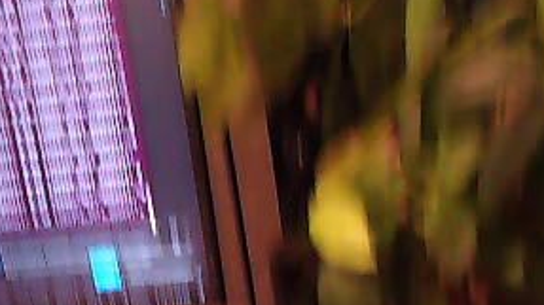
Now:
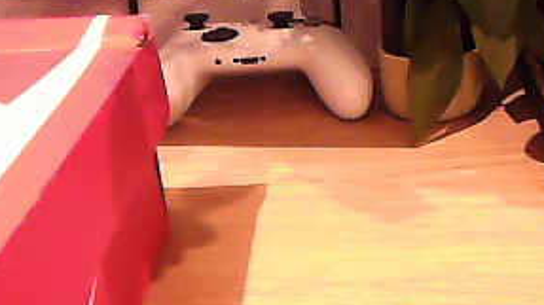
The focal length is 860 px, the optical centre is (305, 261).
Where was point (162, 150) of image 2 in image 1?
out of view
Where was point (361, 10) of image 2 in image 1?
out of view
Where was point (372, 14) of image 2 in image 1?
out of view
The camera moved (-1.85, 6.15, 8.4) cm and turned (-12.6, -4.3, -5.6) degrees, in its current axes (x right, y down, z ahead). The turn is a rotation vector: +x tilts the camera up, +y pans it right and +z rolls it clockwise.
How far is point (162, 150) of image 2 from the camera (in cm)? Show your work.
Same point in image 1: out of view, so can't triangulate
Estimated depth ≈ 54.5 cm
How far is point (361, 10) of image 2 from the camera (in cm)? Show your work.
Same point in image 1: out of view, so can't triangulate
Estimated depth ≈ 56.7 cm
